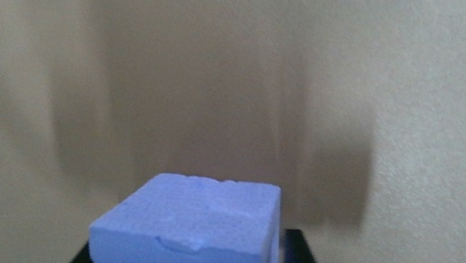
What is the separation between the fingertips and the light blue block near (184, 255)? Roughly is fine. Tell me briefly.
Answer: The light blue block near (184, 255) sits 6 cm from the gripper's fingertips.
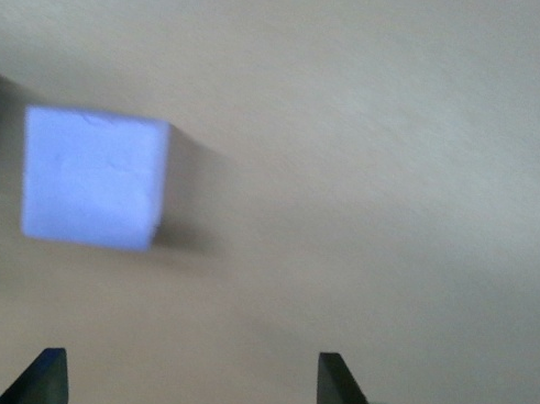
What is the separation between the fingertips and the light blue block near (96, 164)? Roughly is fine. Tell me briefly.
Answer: The light blue block near (96, 164) sits 10 cm from the gripper's fingertips.
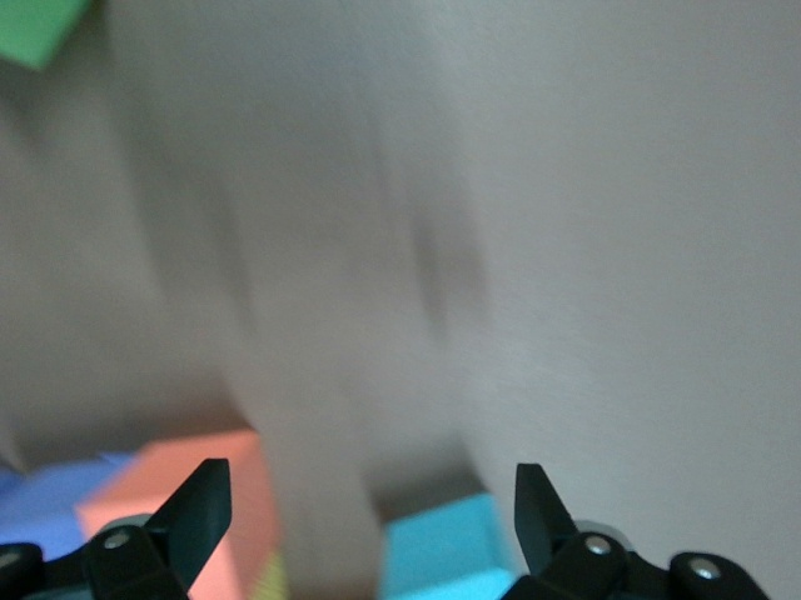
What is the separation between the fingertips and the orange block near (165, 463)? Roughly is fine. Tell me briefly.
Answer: The orange block near (165, 463) sits 13 cm from the gripper's fingertips.
